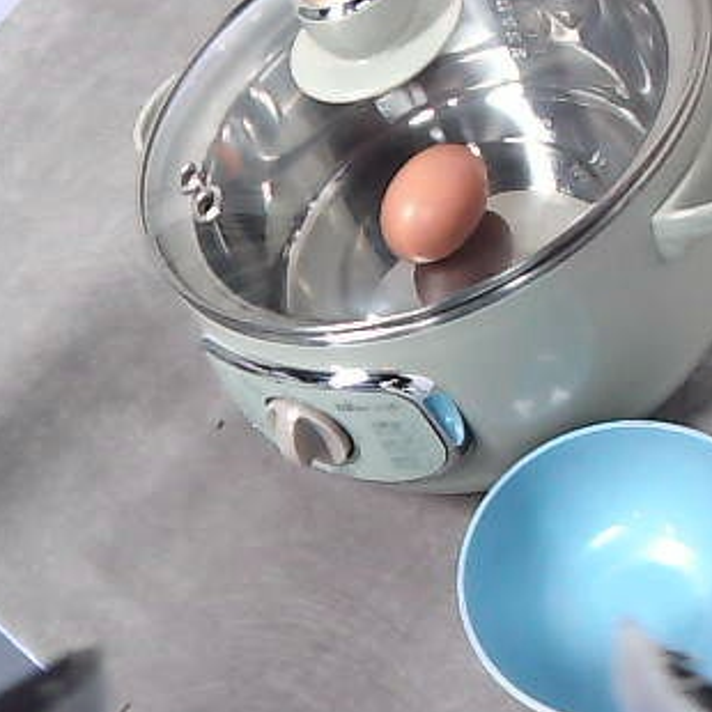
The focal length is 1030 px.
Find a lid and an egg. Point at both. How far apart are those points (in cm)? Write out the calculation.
Lid: pixel (545, 47), depth ≈ 45.7 cm
Egg: pixel (432, 207), depth ≈ 45.2 cm
Difference in the image plane ≈ 8.7 cm
Depth difference = 45.7 - 45.2 = 0.5 cm
Straight-line distance = √(difference in the image plane² + depth difference²) = √(8.7² + 0.5²) = 8.7 cm
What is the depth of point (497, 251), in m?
0.483
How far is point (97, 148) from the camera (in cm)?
72.4
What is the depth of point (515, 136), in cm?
49.3
